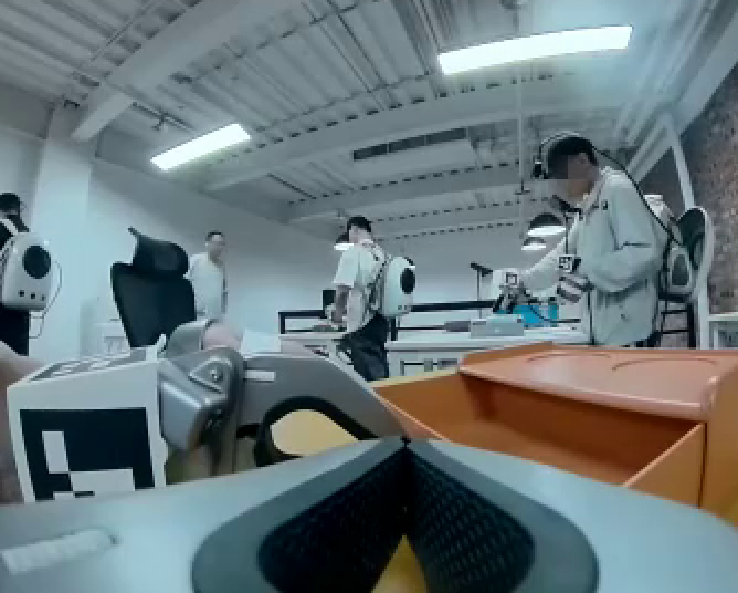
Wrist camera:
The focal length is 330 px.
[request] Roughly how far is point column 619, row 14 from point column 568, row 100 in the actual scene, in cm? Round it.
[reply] 107 centimeters.
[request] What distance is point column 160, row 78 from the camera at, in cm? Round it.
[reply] 220 centimeters.
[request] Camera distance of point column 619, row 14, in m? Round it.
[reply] 1.53 meters.
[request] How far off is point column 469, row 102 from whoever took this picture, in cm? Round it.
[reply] 296 centimeters.
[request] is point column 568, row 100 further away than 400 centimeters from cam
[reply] No.
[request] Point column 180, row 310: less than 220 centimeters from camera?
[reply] Yes.
